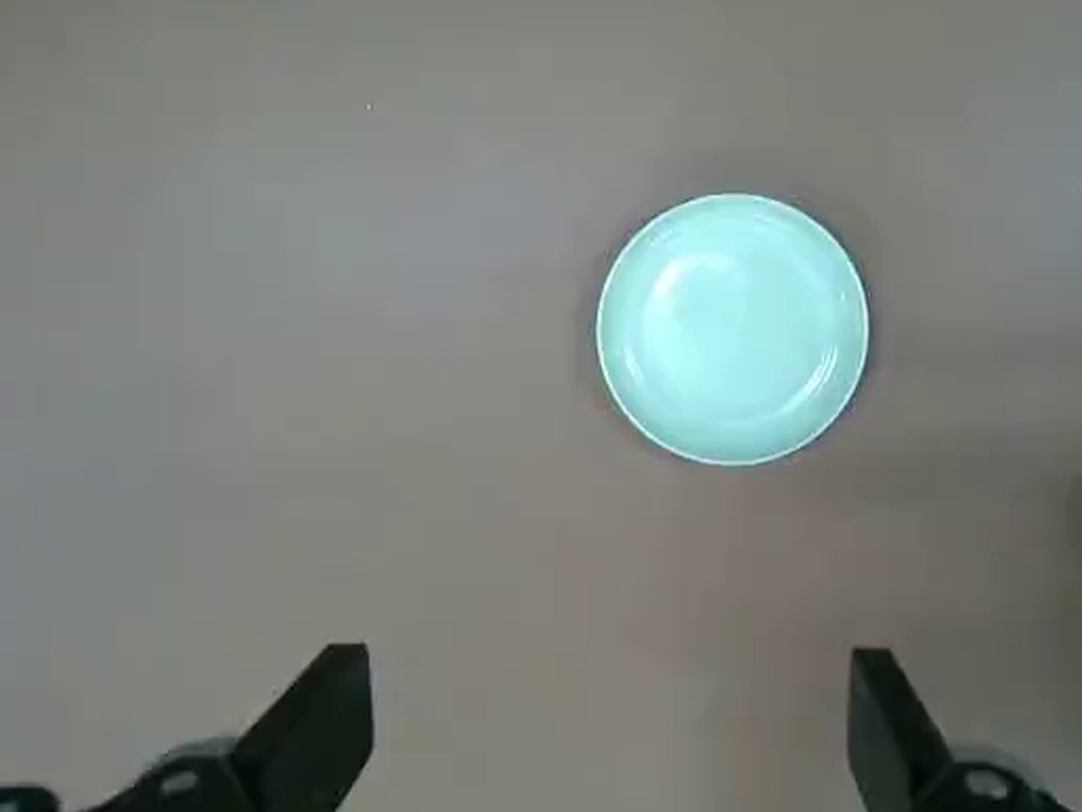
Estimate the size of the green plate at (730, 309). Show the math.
True size ≈ 19.9 cm
Edges: (596, 330), (867, 330)
Size in pixels = 867 - 596 = 271 px
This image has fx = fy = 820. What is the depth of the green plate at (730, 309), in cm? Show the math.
Depth = focal length × true size / size in pixels = 820 × 19.9 / 271 = 60.2 cm
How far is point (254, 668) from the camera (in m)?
0.69
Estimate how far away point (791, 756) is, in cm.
66.6
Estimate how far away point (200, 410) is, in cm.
65.7
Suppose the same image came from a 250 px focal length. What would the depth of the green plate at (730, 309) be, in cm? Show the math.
Depth = focal length × true size / size in pixels = 250 × 19.9 / 271 = 18.4 cm
